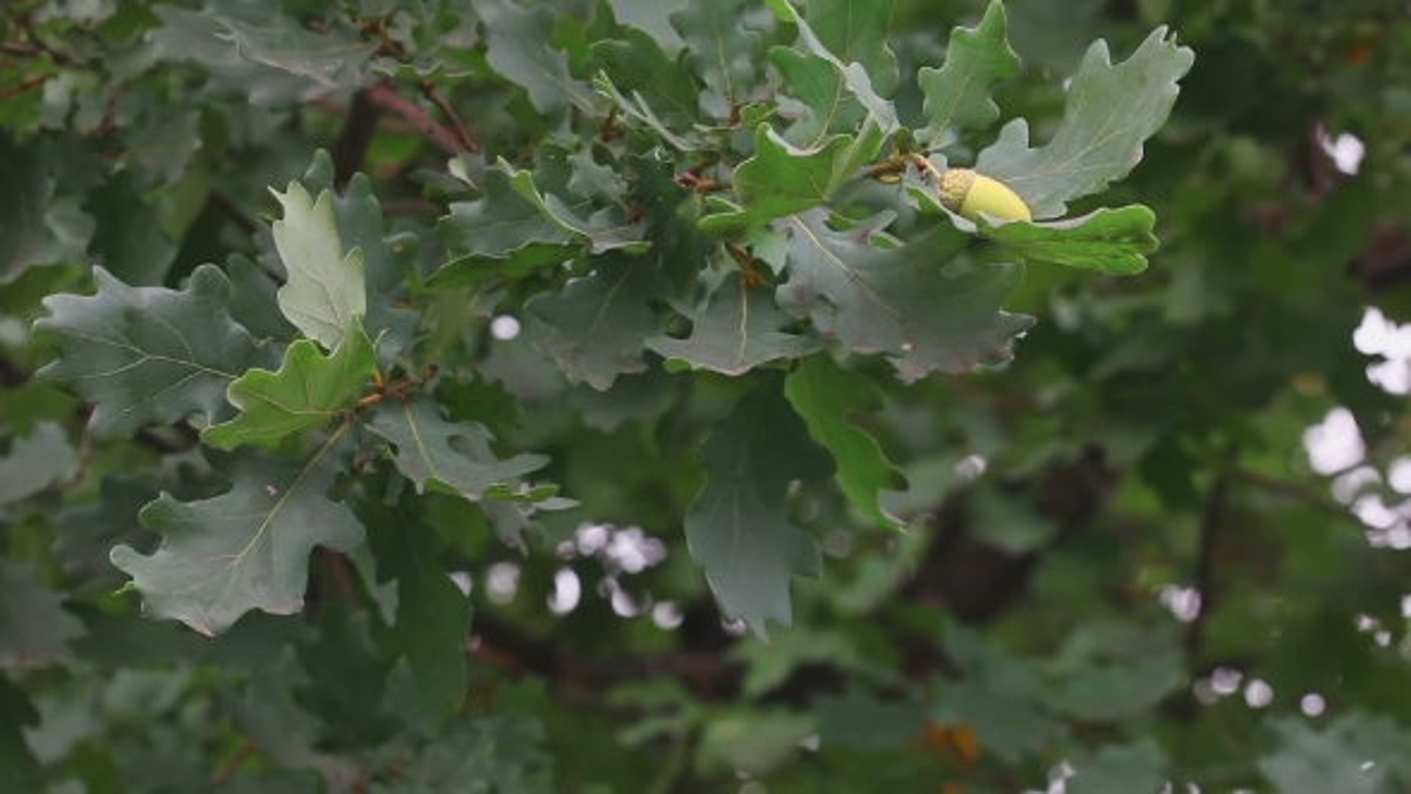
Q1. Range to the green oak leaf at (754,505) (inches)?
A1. Approximately 26 in

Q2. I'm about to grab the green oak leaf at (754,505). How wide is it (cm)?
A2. Approximately 4 cm

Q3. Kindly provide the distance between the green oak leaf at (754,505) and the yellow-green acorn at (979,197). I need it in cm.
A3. Approximately 11 cm

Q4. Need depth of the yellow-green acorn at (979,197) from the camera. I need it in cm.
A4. Approximately 61 cm

